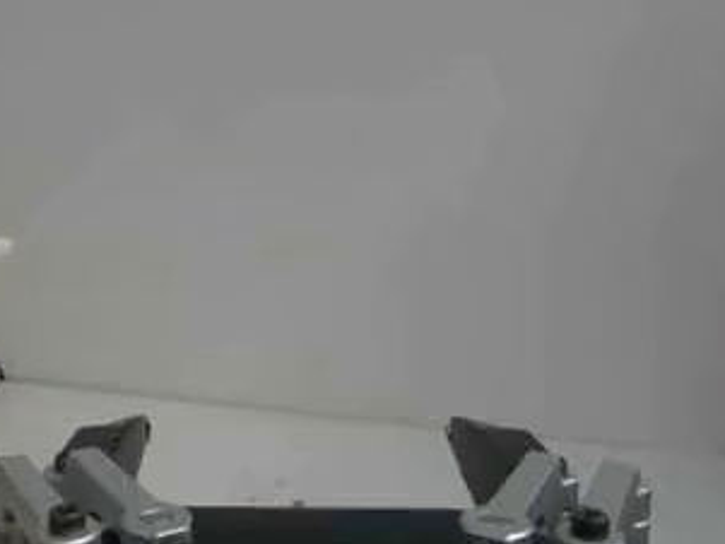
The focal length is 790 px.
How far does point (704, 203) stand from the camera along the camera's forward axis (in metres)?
0.62

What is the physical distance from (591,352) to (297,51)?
1.093 ft

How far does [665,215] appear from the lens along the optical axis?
628 millimetres

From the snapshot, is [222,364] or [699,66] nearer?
[699,66]

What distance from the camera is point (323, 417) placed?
66.4cm

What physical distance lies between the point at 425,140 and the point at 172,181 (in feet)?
0.68

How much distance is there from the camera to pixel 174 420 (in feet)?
2.07

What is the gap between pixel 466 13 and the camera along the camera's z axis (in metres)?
0.60

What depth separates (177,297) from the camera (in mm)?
658

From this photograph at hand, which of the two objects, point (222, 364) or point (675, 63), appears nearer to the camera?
point (675, 63)

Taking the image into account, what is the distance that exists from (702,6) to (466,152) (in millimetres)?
193

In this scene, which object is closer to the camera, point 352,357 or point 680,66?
point 680,66

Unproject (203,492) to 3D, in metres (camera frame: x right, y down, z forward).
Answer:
(-0.107, 0.147, 0.523)

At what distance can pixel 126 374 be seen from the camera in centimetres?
67.5

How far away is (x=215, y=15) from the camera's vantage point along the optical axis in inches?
23.75

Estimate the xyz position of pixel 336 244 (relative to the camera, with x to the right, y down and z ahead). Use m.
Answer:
(-0.023, -0.023, 0.642)

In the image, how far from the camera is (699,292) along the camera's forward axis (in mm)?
642

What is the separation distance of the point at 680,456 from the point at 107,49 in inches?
22.18

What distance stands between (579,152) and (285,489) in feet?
1.09

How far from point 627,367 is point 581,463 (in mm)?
86

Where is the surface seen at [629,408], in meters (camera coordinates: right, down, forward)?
(0.211, 0.108, 0.666)
